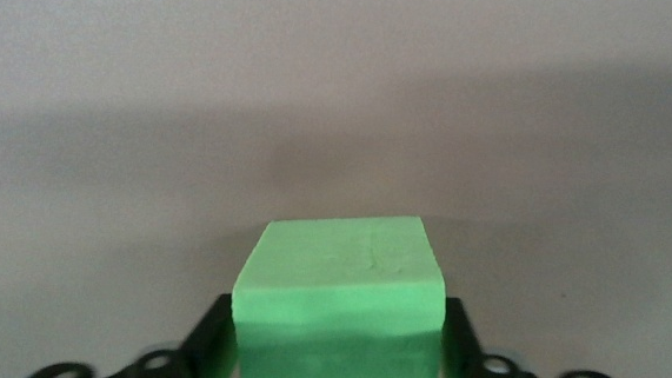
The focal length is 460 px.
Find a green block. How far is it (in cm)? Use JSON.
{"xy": [339, 298], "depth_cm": 12.5}
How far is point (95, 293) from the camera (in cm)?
18.8
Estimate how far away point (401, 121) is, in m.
0.166
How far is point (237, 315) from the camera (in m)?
0.124
